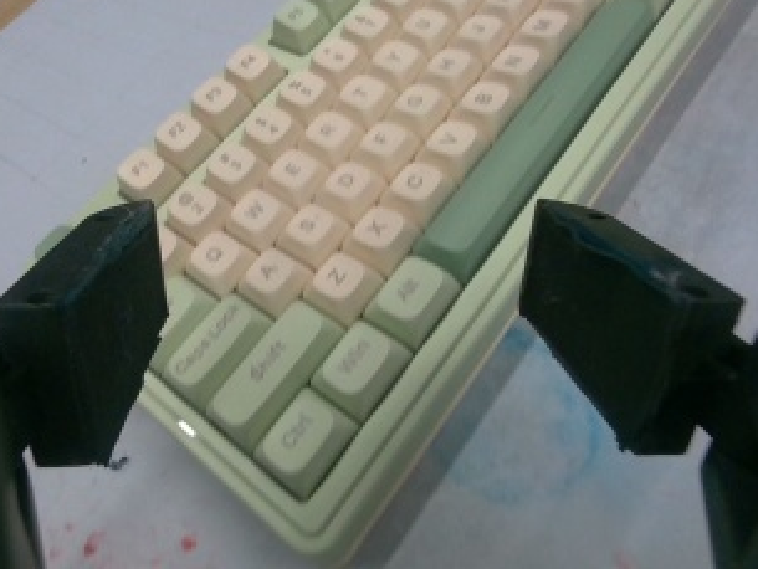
Sweeping your eyes across this photo in one direction, from which side, right or left, should you start so that the green space bar is seen before the Ctrl key near x=309, y=436? right
If the robot exchanged the positions of the green space bar and the Ctrl key near x=309, y=436, would the Ctrl key near x=309, y=436 appear on the right or left of the green space bar? right
